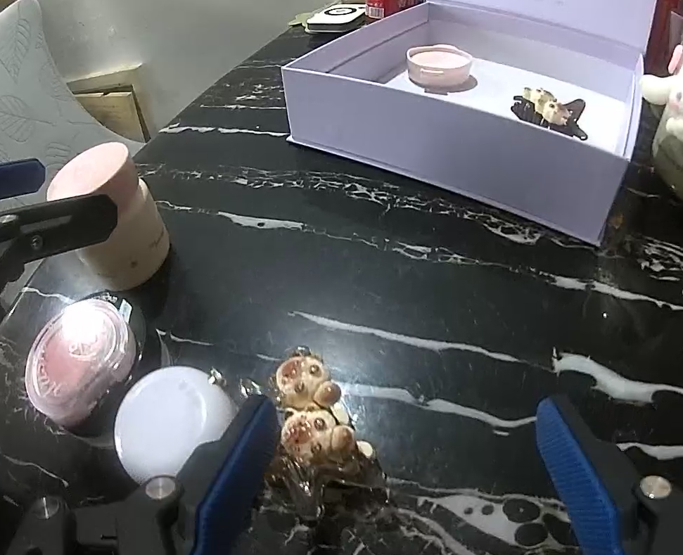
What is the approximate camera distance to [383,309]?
20.2 centimetres

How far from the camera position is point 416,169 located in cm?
25.7

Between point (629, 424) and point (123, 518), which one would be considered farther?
point (629, 424)

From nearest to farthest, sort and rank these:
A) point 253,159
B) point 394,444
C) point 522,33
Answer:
point 394,444, point 253,159, point 522,33

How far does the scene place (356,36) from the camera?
1.025ft

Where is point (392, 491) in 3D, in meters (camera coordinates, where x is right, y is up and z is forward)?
(0.017, -0.080, 0.147)

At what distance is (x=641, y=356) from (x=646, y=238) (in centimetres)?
8.9

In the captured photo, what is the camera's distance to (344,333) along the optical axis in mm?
196

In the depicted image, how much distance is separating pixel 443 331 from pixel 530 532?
9.6cm

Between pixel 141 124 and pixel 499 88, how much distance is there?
85.0cm

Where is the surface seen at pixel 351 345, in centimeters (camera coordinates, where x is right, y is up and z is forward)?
(0.4, -3.0, 19.2)

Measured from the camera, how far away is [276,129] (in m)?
0.326

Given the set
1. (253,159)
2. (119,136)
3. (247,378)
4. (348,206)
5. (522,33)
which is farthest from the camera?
(119,136)

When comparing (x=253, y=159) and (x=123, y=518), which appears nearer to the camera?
(x=123, y=518)

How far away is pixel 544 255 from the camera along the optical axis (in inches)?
8.39

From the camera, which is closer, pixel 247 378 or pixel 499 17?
pixel 247 378

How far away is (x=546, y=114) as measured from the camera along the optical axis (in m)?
0.237

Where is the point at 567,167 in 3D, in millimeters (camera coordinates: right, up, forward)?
(114, 57, 194)

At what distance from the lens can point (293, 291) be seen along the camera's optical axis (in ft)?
0.706

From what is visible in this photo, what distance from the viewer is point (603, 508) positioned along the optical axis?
0.063m

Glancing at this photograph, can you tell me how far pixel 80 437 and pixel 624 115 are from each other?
0.430 meters

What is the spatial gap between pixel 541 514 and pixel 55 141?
954 mm
